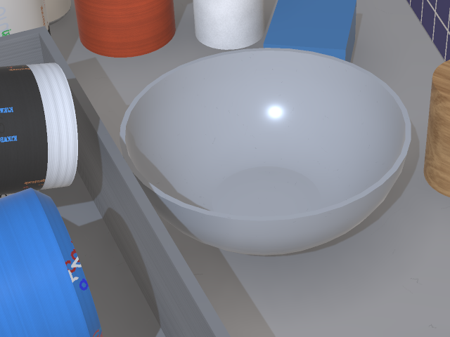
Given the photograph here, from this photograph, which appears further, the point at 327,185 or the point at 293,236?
the point at 327,185

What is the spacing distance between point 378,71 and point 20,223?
354 mm

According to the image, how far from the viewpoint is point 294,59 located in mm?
631

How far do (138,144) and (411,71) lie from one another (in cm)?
21.6

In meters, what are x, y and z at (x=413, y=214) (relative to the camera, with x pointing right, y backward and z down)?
(0.106, -0.596, 0.026)

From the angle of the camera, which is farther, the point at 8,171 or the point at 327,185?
the point at 327,185

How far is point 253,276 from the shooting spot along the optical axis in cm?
56.3

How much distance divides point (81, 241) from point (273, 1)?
28.9cm

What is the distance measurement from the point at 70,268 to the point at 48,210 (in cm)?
2.8

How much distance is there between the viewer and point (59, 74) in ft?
1.700

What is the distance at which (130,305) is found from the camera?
1.789 feet

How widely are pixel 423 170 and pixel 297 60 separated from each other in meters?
0.100

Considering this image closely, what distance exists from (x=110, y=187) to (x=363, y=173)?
14.7 cm

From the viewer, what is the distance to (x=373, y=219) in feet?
1.950

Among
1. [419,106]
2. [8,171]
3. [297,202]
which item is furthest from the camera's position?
[419,106]

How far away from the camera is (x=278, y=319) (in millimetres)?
537

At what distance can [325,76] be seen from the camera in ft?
2.060

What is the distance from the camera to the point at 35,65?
1.721 feet

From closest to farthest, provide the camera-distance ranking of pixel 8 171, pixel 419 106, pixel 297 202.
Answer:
1. pixel 8 171
2. pixel 297 202
3. pixel 419 106

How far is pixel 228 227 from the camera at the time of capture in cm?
51.8

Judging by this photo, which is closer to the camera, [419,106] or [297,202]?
[297,202]

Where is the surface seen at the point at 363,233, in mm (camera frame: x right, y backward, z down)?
(77, -585, 36)

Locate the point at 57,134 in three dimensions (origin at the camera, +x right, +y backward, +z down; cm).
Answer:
(-8.0, -50.6, -1.6)
